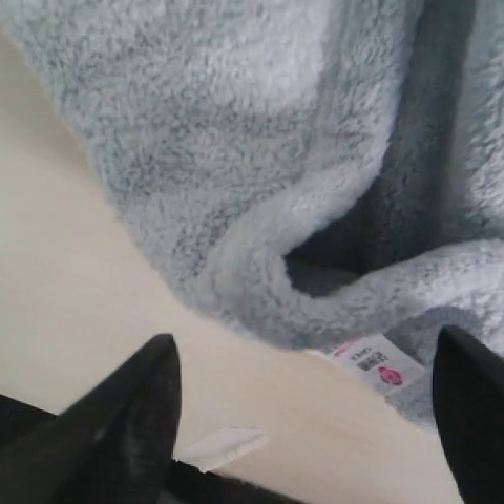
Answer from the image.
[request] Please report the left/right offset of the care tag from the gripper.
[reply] Compared with the fingertips, the care tag sits off to the side by 2.6 centimeters to the right.
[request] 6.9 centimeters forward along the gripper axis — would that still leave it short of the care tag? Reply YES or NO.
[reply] NO
